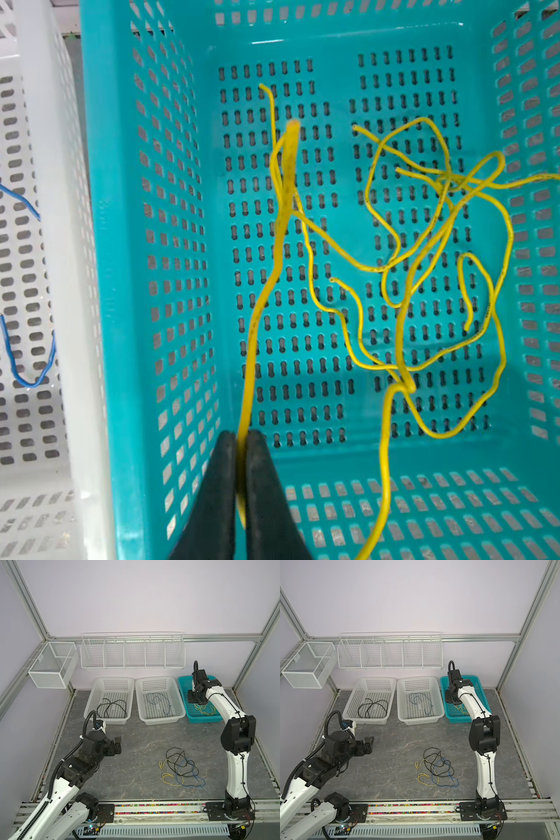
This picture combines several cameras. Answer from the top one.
If I'm looking through this camera, how far away is the surface at (345, 259)?
Options: 22.5cm | 11.1cm | 15.8cm | 31.9cm
22.5cm
Which is closer to where the photo was taken from, the perforated teal basket near (144, 243) or the surface at (406, 451)?
Options: the surface at (406, 451) | the perforated teal basket near (144, 243)
the perforated teal basket near (144, 243)
Identify whichever of the surface at (113, 429) and the surface at (490, 300) lies farther from the camera.
Options: the surface at (113, 429) | the surface at (490, 300)
the surface at (490, 300)
distance camera the surface at (501, 198)
Options: 15.3cm | 23.1cm
23.1cm
